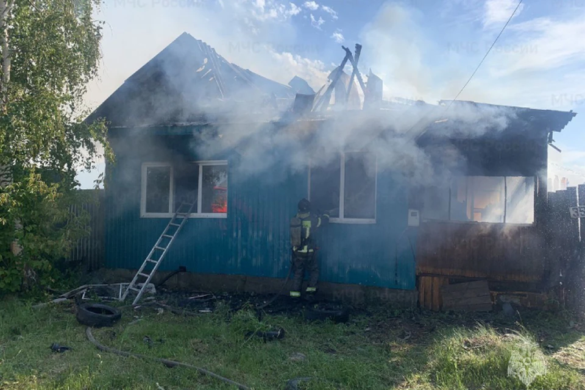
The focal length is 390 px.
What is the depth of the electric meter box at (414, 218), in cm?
684.0
